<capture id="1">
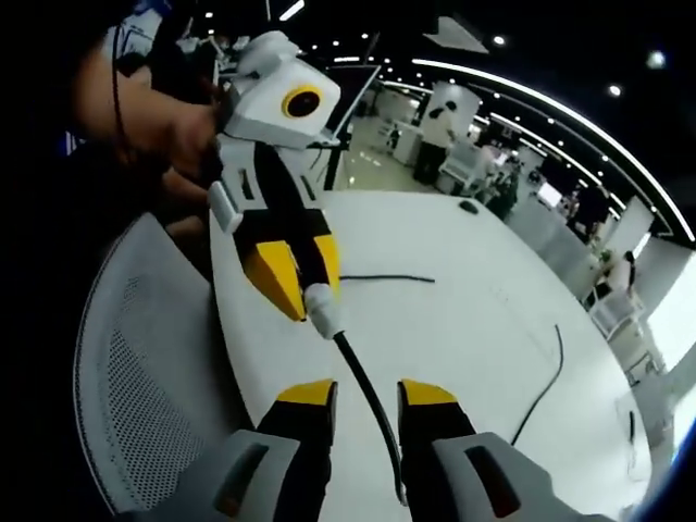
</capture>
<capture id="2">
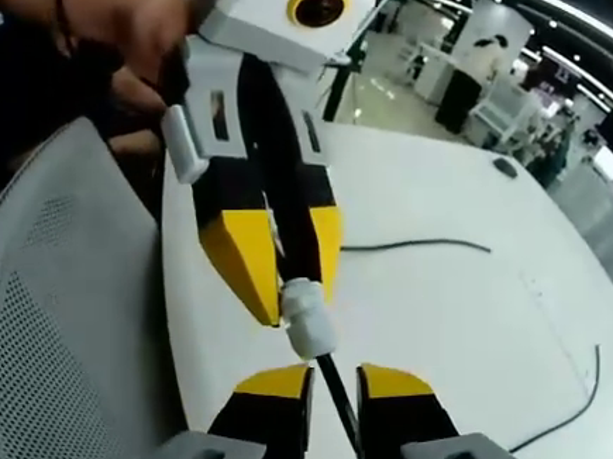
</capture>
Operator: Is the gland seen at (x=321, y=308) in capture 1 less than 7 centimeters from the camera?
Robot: No
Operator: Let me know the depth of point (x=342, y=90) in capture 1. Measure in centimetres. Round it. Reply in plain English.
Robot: The camera is 49 centimeters from point (x=342, y=90) in capture 1.
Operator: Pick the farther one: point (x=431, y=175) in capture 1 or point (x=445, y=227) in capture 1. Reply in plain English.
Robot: The more distant is point (x=431, y=175) in capture 1.
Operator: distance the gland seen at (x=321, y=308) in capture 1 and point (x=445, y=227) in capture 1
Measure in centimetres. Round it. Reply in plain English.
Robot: About 66 centimeters, straight-line.
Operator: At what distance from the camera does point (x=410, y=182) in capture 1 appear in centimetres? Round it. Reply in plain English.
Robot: 329 centimeters.
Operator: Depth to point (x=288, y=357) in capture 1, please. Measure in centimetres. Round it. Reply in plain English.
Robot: Roughly 27 centimeters from the viewpoint.
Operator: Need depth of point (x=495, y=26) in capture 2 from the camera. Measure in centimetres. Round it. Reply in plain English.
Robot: That's 361 centimeters.
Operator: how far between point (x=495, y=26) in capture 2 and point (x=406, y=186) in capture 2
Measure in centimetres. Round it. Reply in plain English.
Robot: My estimate is 568 centimeters.
